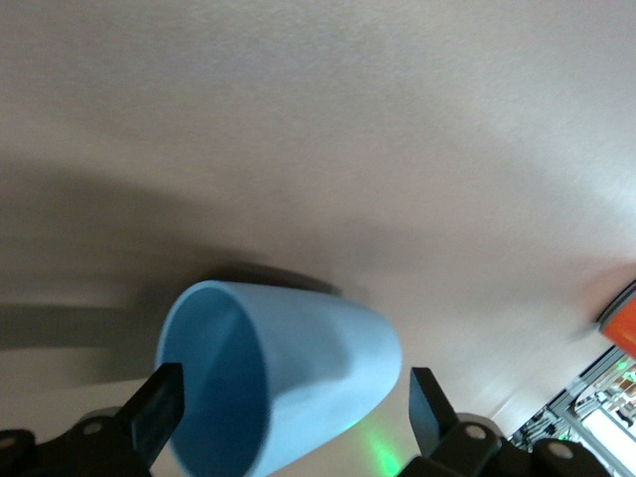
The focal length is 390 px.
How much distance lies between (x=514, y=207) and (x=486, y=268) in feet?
0.208

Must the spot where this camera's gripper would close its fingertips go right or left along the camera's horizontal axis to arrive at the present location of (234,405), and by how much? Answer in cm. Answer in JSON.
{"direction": "left", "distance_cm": 3.1}

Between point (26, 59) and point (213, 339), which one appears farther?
point (213, 339)

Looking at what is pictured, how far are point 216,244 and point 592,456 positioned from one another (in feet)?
0.462

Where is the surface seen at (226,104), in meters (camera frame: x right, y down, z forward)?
(-0.032, -0.046, 0.128)

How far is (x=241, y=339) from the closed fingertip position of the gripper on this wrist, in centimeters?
3.9

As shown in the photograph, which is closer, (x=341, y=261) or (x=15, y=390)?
(x=15, y=390)

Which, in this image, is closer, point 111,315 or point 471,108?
point 111,315

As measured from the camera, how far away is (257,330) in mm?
131

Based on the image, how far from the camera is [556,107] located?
22.5cm

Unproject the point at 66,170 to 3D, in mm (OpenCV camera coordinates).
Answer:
(-78, -22, 116)

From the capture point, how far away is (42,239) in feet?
0.411

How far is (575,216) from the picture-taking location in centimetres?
34.7

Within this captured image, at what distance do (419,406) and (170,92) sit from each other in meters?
0.133

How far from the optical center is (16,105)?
101 millimetres

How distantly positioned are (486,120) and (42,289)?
0.696 ft

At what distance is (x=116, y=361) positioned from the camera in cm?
17.6

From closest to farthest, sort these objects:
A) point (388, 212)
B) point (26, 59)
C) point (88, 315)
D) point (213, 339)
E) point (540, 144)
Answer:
point (26, 59)
point (88, 315)
point (213, 339)
point (388, 212)
point (540, 144)

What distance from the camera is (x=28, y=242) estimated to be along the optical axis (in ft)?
0.406

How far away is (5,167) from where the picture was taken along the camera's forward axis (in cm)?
10.8

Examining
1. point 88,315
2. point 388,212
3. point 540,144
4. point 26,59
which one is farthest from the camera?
point 540,144

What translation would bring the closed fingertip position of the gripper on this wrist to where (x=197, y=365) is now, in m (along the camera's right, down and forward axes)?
(-0.046, -0.006, 0.011)

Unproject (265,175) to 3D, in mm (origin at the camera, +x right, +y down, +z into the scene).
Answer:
(-22, -27, 153)

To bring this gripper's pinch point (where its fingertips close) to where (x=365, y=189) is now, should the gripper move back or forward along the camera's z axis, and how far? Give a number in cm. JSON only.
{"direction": "forward", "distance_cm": 2.3}

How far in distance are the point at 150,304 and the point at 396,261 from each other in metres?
0.143

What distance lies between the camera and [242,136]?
138 millimetres

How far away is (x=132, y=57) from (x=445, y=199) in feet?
0.576
